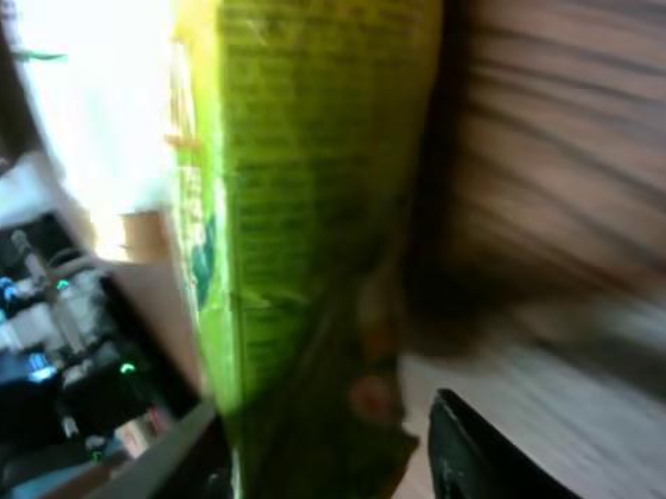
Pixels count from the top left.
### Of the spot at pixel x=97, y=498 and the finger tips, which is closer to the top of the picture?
The finger tips.

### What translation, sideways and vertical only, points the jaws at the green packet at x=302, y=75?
0.4 cm left and 6.7 cm up.

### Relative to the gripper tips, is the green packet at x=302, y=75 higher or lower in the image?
Higher.

